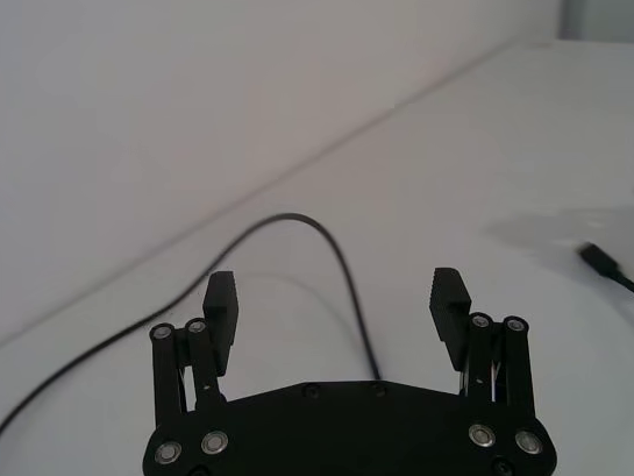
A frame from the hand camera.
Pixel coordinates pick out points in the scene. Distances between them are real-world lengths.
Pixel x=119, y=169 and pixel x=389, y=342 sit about twenty-eight centimetres from each other.
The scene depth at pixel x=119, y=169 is forty centimetres.
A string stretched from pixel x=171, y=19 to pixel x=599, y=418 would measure forty-two centimetres.
